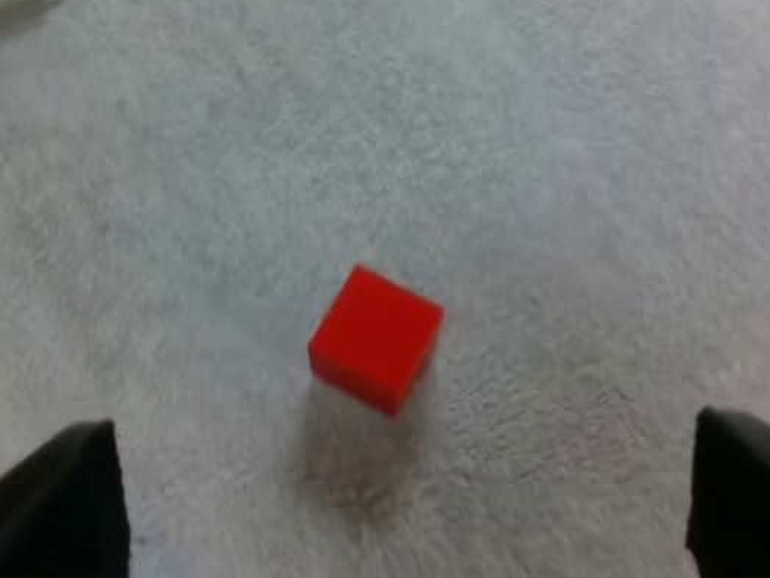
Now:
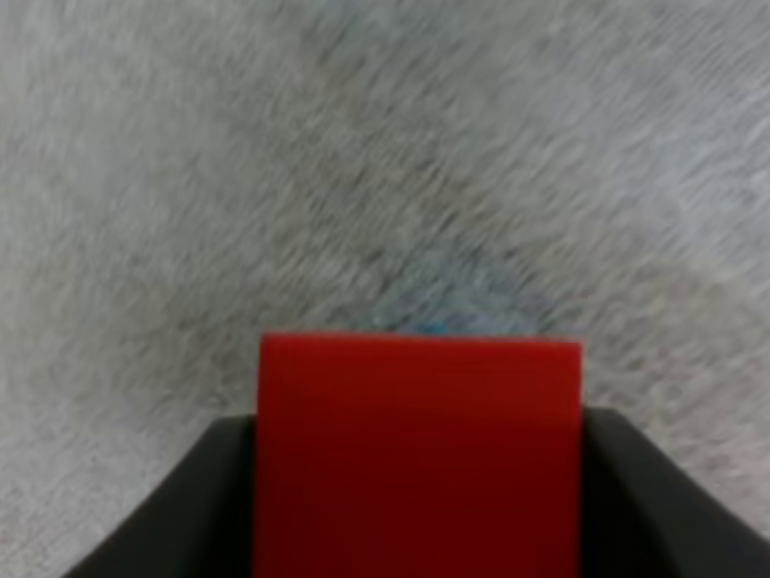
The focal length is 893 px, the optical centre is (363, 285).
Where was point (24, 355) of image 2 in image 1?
out of view
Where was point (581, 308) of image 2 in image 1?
[196, 575]
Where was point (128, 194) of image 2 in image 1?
out of view
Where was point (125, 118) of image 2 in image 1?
out of view
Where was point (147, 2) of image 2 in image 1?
out of view
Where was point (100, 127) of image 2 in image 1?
out of view
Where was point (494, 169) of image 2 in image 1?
[166, 464]
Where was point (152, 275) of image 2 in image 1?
out of view
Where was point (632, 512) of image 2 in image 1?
on the gripper
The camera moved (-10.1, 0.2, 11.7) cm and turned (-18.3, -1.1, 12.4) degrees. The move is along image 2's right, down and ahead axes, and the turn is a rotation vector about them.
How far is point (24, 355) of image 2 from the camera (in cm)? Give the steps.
In image 1: out of view, so can't triangulate
Estimated depth ~ 24.6 cm
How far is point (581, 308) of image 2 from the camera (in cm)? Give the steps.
In image 1: (196, 575)
Lens distortion: small
Without the rotation = (196, 575) rotated by (18.3, 1.1, -12.4) degrees = (255, 307)
Disparity in x = 255 - 581 = -326 px
Pixels from centre = 255 - 363 = -108 px
Depth = (focal length * move right - pixels from centre * move ahead) / disparity = (893 * (-10.1) - (-108) * 11.7) / (-326) = (-9019.3 - (-1263.6)) / (-326) = -7755.7 / (-326) = 23.8 cm
